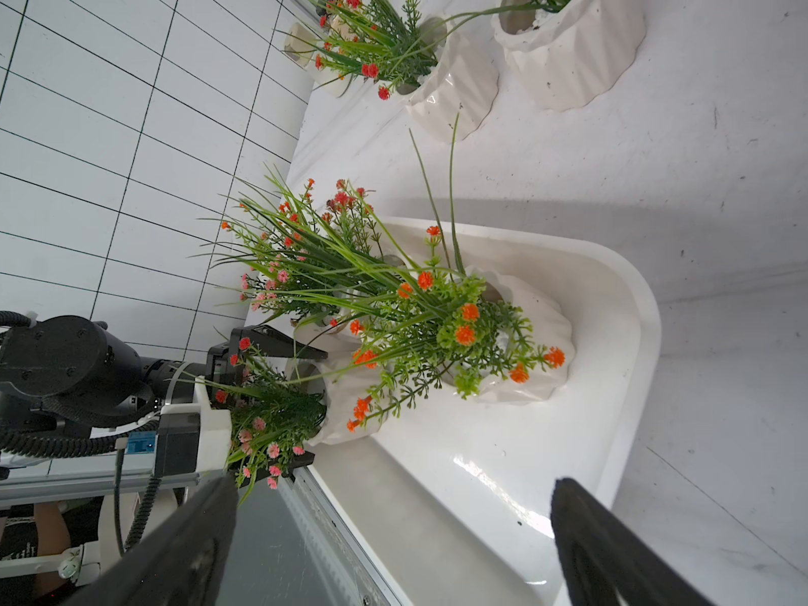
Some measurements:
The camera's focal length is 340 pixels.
Tell me whether the pot at pixel x=572, y=55 is above or below the gripper axis in the wrist view, and how far. I need it in centimetres. Answer: up 12.8
Is the pot at pixel x=572, y=55 positioned to the left or right of the gripper in this frame? Answer: right
Is the pot at pixel x=572, y=55 still farther away than 40 cm along the line the tool tip is pointing? True or false? Answer: false
